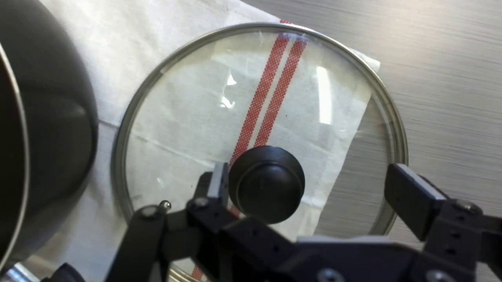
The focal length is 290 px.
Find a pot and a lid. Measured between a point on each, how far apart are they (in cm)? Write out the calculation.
Pot: at (48, 103), depth ~ 15.9 cm
Lid: at (264, 85), depth ~ 23.8 cm
Offset in the image plane ~ 12.5 cm
Depth offset = 23.8 - 15.9 = 7.9 cm
Straight-line distance = sqrt(offset in the image plane**2 + depth offset**2) = sqrt(12.5**2 + 7.9**2) = 14.8 cm
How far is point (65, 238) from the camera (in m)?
0.26
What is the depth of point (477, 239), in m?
0.09
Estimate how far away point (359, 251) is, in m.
0.09
